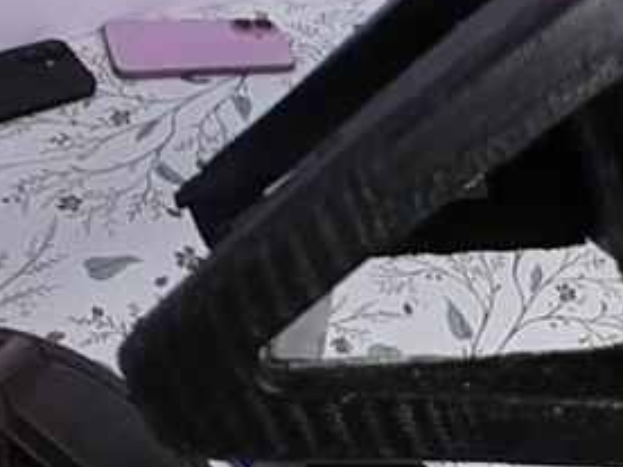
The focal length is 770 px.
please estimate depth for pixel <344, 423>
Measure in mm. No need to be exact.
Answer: ~81mm
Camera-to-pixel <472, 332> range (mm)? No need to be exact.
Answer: ~443mm
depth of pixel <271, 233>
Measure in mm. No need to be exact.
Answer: ~76mm
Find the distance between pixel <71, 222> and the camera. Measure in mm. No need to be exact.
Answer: ~435mm
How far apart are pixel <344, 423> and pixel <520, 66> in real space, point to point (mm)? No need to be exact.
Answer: ~41mm
